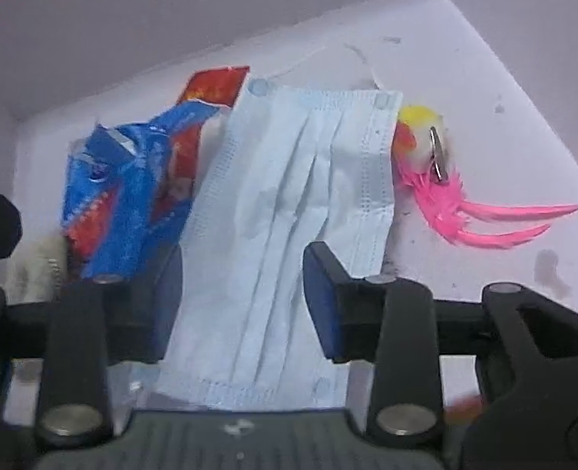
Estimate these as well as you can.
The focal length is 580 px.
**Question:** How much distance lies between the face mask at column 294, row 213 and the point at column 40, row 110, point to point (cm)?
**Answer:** About 23.2 centimeters apart.

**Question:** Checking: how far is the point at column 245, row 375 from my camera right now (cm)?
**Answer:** Estimated at 23.8 centimeters.

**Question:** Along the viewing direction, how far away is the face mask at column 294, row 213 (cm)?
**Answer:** It's roughly 27.3 centimeters from the lens.

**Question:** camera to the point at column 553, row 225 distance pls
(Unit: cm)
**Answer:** 26.8 centimeters from the camera.

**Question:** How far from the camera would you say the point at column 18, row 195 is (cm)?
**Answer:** It's roughly 35.5 centimeters from the lens.

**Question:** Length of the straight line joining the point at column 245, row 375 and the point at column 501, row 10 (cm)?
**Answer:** That's roughly 23.9 centimeters.

